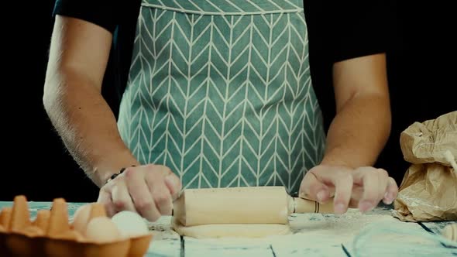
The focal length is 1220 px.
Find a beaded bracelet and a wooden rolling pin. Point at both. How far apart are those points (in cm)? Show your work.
Beaded bracelet: pixel (117, 174), depth ≈ 211.1 cm
Wooden rolling pin: pixel (241, 205), depth ≈ 201.2 cm
Offset in the image plane ≈ 21.8 cm
Depth offset = 211.1 - 201.2 = 9.9 cm
Total distance = √(offset in the image plane² + depth offset²) = √(21.8² + 9.9²) = 23.9 cm
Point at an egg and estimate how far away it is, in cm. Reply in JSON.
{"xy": [130, 224], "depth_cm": 172.9}
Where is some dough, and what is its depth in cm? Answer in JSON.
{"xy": [230, 231], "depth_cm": 200.1}
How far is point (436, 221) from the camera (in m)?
2.13
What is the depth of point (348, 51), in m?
2.50
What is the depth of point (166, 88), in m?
2.47
